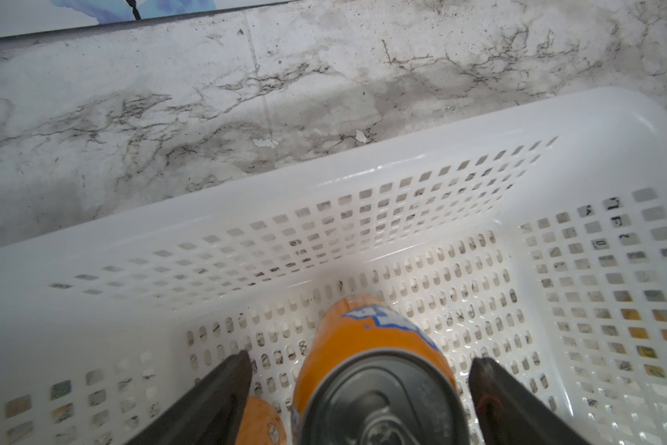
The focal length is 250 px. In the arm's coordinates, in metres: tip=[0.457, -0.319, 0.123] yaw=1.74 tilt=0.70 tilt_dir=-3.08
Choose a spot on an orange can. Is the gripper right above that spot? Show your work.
Orange can: at (376, 383)
Spot straight below the gripper: (359, 368)
Gap right in the image ≈ 0.004 m
Gap up in the image ≈ 0.000 m
Image right, in the arm's axes = (cos(yaw), sin(yaw)) = (cos(1.74), sin(1.74)) = (-0.168, 0.986)
Image up, in the arm's axes = (-sin(yaw), cos(yaw)) = (-0.986, -0.168)
Move = gap right × image right + gap up × image up = 0.004 × (-0.168, 0.986) + 0.000 × (-0.986, -0.168) = (-0.001, 0.004) m
New position = tip + move = (0.457, -0.319) + (-0.001, 0.004) = (0.456, -0.315) m
Length of the move = √((-0.001)² + 0.004²) = 0.004 m
Lined up (within 0.02 m)? 0.004 < 0.02, so yes
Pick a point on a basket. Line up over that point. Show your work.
Basket: at (522, 223)
Spot straight below the gripper: (359, 368)
Gap right in the image ≈ 0.135 m
Gap up in the image ≈ 0.073 m
Image right, in the arm's axes = (cos(yaw), sin(yaw)) = (cos(1.74), sin(1.74)) = (-0.168, 0.986)
Image up, in the arm's axes = (-sin(yaw), cos(yaw)) = (-0.986, -0.168)
Move = gap right × image right + gap up × image up = 0.135 × (-0.168, 0.986) + 0.073 × (-0.986, -0.168) = (-0.095, 0.121) m
New position = tip + move = (0.457, -0.319) + (-0.095, 0.121) = (0.362, -0.198) m
Length of the move = √((-0.095)² + 0.121²) = 0.154 m
Lined up before moving (within 0.02 m)? 0.154 ≥ 0.02, so no
